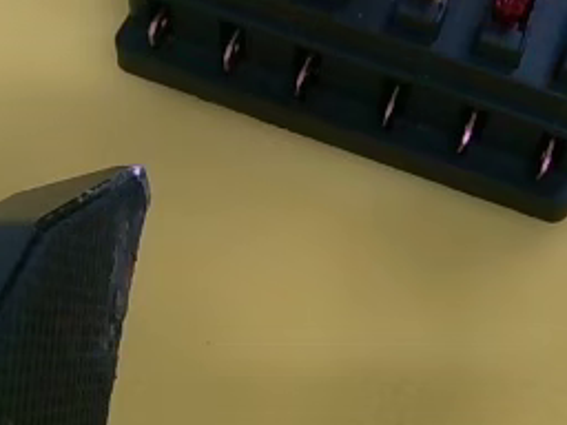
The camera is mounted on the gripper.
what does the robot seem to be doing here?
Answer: it seems to be working with the fuses in a fuse box.
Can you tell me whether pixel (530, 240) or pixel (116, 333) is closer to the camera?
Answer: pixel (116, 333)
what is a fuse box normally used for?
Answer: holding fuses that protect electrical circuits
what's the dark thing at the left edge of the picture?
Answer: a gripper finger
